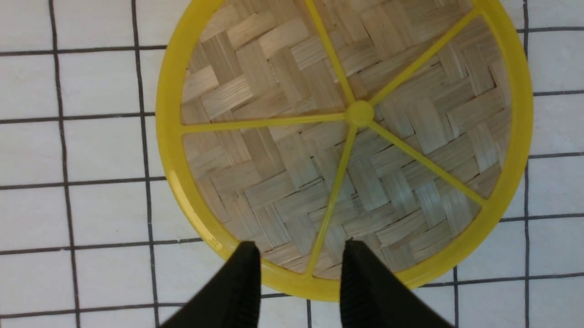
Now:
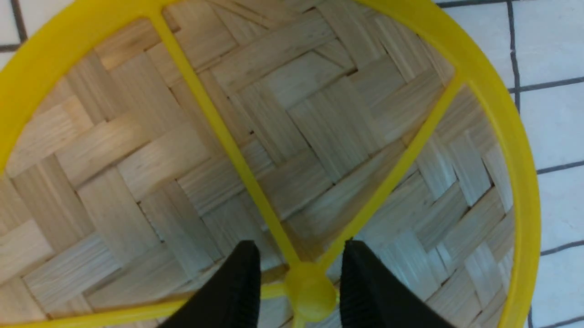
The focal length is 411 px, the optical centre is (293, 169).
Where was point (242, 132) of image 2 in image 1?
[329, 24]
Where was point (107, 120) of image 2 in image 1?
[256, 13]
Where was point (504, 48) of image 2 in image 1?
[517, 1]
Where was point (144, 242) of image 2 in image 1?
[268, 82]
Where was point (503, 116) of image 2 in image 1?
[508, 41]
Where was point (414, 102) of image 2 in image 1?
[441, 20]
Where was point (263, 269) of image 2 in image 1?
[332, 106]
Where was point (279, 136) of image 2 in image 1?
[351, 30]
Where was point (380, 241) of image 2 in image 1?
[408, 101]
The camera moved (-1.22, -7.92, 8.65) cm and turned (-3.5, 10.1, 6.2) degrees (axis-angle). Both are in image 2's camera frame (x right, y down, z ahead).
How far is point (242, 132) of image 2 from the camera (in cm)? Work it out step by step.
Match in image 1: (329, 24)
Lens distortion: small
Corrected for the turn = (329, 24) rotated by (3.5, -10.1, -6.2) degrees = (239, -5)
Disparity in y = -5 - 132 = -137 px
Pixels from centre = -5 - 169 = -174 px
Depth = (focal length · move down - pixels from centre · move ahead) / disparity = (411 · (-7.92) - (-174) · 8.65) / (-137) = (-3255.12 - (-1505.1)) / (-137) = -1750.02 / (-137) = 12.8 cm
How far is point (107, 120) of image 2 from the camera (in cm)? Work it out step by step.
Match in image 1: (256, 13)
Lens distortion: small
Corrected for the turn = (256, 13) rotated by (3.5, -10.1, -6.2) degrees = (160, -13)
Disparity in y = -13 - 120 = -133 px
Pixels from centre = -13 - 169 = -182 px
Depth = (focal length · move down - pixels from centre · move ahead) / disparity = (411 · (-7.92) - (-182) · 8.65) / (-133) = (-3255.12 - (-1574.3)) / (-133) = -1680.82 / (-133) = 12.6 cm
